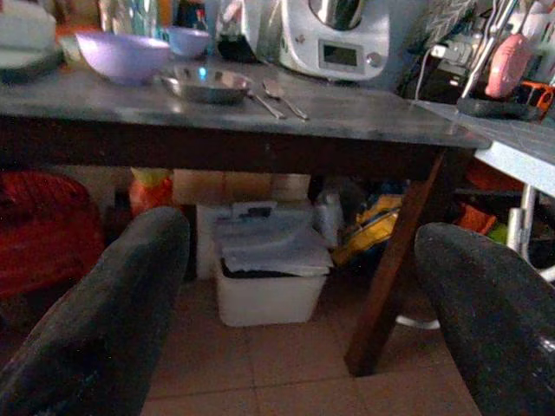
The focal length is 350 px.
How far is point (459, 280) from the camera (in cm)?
8.1
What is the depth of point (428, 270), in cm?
9.6
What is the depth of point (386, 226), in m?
1.049
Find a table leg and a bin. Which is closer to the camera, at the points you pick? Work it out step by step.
Table leg: pixel (395, 269), depth ~ 78.6 cm
Bin: pixel (269, 282), depth ~ 101.8 cm
Comparison: 78.6 < 101.8
Closer to the camera: table leg
